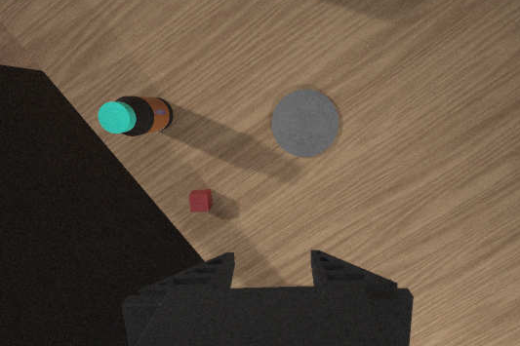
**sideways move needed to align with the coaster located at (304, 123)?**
The TCP must translate sideways to align with the coaster located at (304, 123), by 1.4 in right.

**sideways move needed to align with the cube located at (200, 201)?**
The TCP must translate sideways to align with the cube located at (200, 201), by 4.1 in left.

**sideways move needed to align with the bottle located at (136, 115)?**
The TCP must translate sideways to align with the bottle located at (136, 115), by 5.6 in left.

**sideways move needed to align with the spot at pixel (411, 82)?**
The TCP must translate sideways to align with the spot at pixel (411, 82), by 6.8 in right.

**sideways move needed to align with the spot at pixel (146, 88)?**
The TCP must translate sideways to align with the spot at pixel (146, 88), by 6.7 in left.

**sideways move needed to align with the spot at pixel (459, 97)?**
The TCP must translate sideways to align with the spot at pixel (459, 97), by 9.4 in right.

